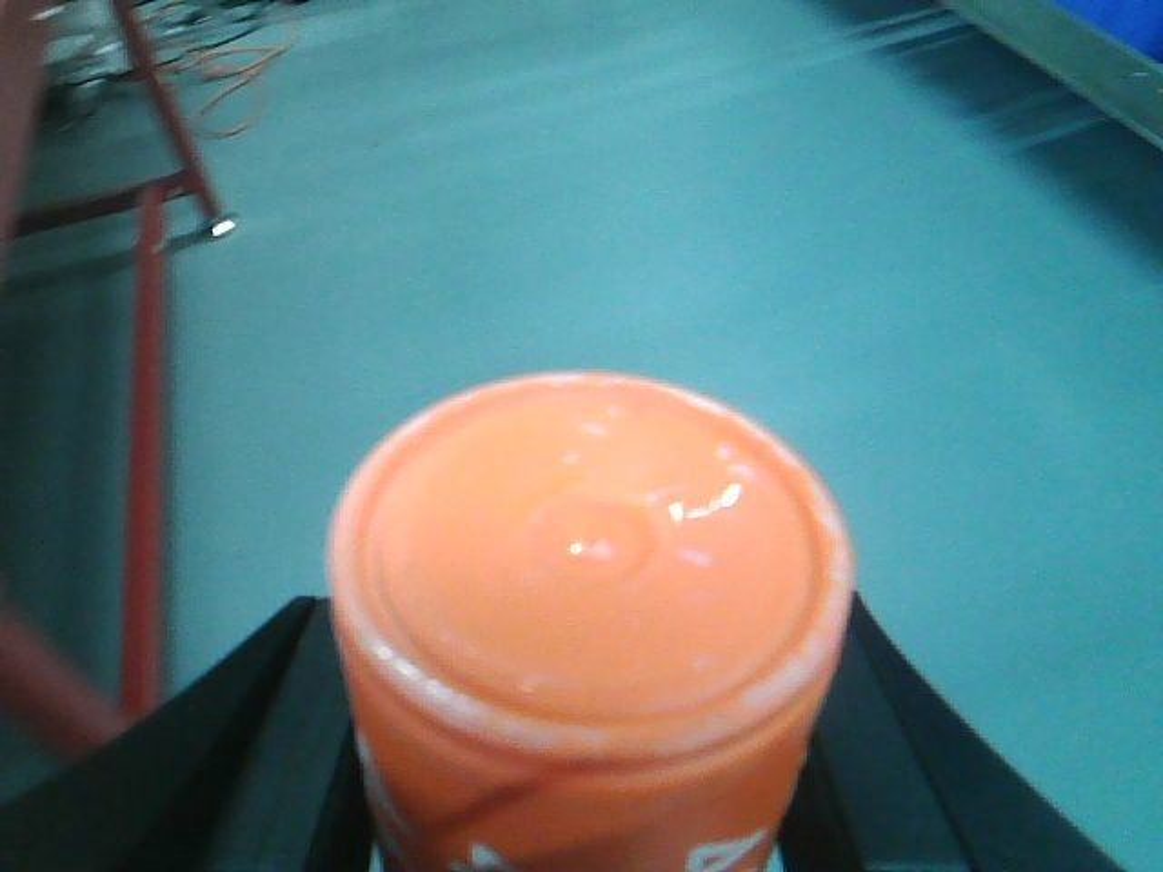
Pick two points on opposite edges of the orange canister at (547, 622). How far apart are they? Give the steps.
True size ≈ 5.4 cm
Edges: (335, 622), (845, 622)
Apparent size = 845 - 335 = 510 px
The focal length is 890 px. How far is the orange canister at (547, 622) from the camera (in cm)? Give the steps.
Depth = focal length · true size / apparent size = 890 · 5.4 / 510 = 9.4 cm
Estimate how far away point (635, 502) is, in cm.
10.4
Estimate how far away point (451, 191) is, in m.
1.918
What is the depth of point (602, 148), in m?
1.981
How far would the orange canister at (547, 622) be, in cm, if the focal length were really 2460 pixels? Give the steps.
Depth = focal length · true size / apparent size = 2460 · 5.4 / 510 = 26.0 cm
